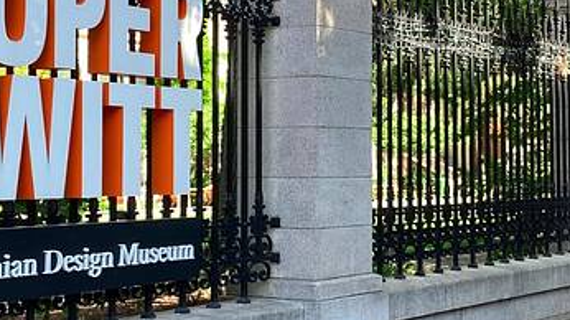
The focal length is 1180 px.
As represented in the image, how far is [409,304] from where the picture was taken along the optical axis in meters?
10.0

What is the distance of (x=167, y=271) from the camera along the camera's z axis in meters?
7.89

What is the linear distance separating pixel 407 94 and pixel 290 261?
90.8 inches

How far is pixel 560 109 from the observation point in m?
13.5

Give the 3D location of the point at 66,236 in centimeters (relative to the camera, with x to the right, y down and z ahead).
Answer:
(-132, 47, 707)

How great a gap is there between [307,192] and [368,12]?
1616 mm

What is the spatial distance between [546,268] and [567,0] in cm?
337

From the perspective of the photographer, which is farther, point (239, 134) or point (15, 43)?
point (239, 134)

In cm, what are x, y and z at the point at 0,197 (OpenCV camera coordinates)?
(-163, 22, 668)

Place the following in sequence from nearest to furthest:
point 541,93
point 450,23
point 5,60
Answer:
point 5,60
point 450,23
point 541,93

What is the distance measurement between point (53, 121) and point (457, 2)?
529 cm

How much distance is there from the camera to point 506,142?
1284cm

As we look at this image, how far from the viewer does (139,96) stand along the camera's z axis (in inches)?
303

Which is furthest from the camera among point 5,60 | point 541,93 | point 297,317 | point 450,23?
point 541,93

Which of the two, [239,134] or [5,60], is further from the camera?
[239,134]

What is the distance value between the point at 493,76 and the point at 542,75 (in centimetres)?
122

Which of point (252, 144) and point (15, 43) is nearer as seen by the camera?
point (15, 43)

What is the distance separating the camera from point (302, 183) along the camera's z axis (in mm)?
8682

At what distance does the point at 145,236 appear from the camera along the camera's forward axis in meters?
7.70

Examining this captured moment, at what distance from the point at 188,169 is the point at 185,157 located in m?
0.11

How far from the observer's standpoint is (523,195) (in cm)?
1267

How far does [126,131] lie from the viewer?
298 inches

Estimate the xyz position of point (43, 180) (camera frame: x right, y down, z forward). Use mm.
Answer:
(-1432, 124, 6924)
